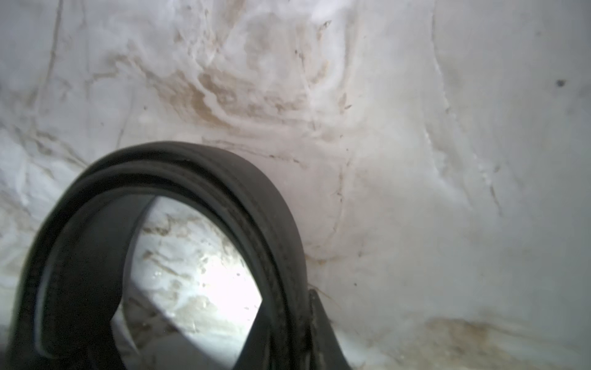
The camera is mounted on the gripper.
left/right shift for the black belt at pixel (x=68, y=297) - 10.5 centimetres to the left.
